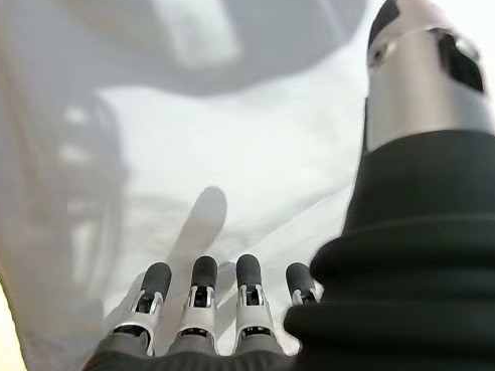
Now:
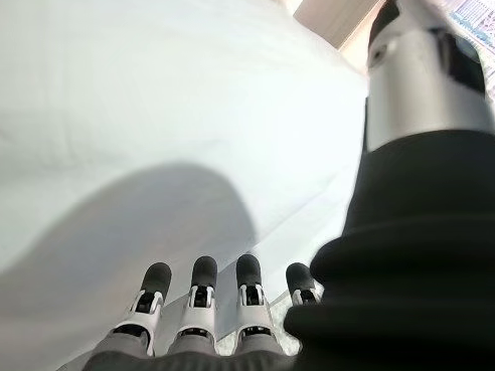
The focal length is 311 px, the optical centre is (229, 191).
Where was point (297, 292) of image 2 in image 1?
on the gripper
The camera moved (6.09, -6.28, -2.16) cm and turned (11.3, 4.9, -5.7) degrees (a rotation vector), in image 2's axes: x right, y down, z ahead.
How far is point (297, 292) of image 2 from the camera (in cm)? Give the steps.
Same point in image 1: it moves with the camera, so can't triangulate
Depth by eye ≈ 12.5 cm
